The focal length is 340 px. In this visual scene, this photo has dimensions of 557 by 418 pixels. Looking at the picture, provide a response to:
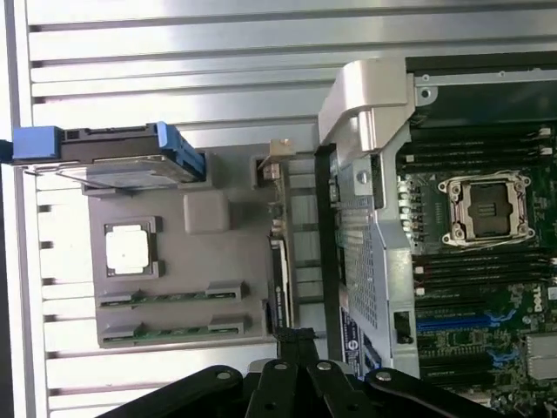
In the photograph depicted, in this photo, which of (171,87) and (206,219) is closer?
(206,219)

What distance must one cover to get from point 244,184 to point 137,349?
0.706 feet

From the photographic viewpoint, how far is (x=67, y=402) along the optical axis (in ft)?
1.209

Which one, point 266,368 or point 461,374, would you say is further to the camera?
point 461,374

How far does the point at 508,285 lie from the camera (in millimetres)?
364

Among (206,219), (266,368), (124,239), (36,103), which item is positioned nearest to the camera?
(266,368)

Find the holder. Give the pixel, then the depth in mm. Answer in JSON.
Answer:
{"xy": [235, 252], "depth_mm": 367}

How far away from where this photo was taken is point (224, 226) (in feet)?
0.764

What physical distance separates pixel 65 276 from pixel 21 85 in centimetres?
21.6

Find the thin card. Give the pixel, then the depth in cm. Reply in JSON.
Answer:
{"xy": [277, 261], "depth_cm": 29.6}

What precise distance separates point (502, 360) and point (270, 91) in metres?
0.385

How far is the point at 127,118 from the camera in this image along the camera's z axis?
0.378 metres

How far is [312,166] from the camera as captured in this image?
1.251 ft

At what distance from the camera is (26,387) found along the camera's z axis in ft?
1.207

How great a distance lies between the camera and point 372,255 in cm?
23.5

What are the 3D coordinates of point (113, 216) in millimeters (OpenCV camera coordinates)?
(-176, 4, 365)

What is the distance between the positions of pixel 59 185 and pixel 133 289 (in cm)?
14.2

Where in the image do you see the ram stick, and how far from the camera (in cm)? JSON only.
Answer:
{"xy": [170, 296], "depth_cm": 35.8}

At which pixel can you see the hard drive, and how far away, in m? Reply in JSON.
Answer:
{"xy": [130, 165], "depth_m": 0.240}

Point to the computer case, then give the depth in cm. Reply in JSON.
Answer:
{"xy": [365, 104], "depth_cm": 21.3}

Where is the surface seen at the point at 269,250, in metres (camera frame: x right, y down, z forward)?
(-0.008, 0.033, 0.308)

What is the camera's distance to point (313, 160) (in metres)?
0.382

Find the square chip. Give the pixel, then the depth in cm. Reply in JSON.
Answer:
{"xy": [130, 250], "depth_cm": 35.2}
